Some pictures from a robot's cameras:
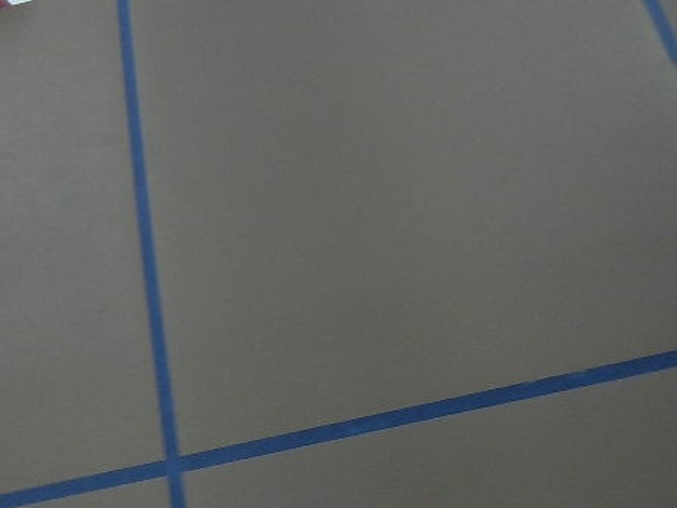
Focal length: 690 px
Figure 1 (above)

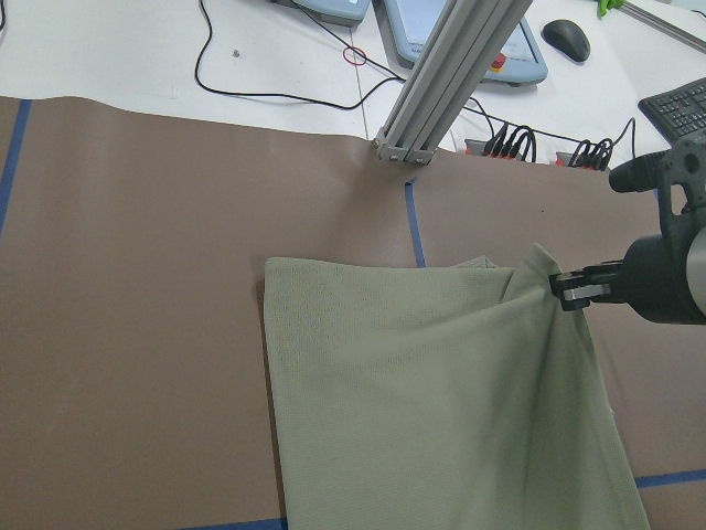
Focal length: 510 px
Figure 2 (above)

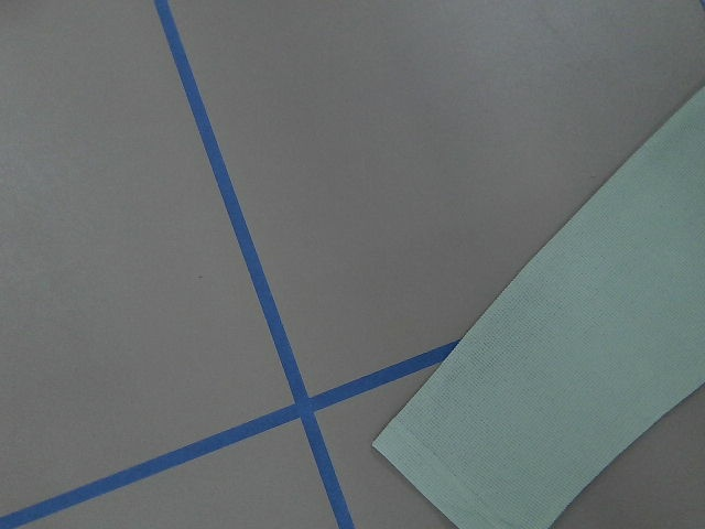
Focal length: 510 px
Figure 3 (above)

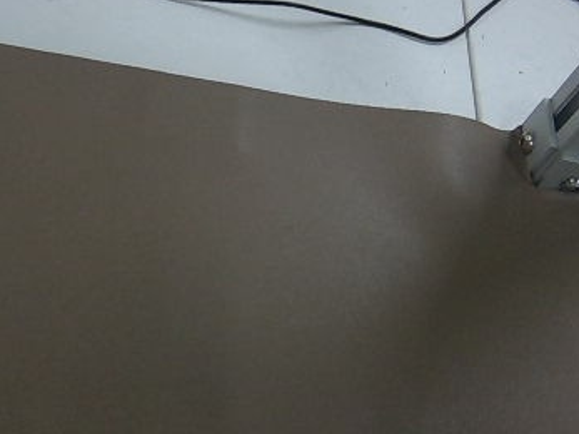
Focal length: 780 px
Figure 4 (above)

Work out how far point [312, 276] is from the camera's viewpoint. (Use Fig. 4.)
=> Approximately 294 mm.
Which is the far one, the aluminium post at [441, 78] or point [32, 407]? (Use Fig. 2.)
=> The aluminium post at [441, 78].
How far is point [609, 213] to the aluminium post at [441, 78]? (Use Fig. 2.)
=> Approximately 333 mm.
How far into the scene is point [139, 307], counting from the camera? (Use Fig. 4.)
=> Approximately 271 mm.
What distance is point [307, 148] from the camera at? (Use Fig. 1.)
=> Approximately 503 mm.
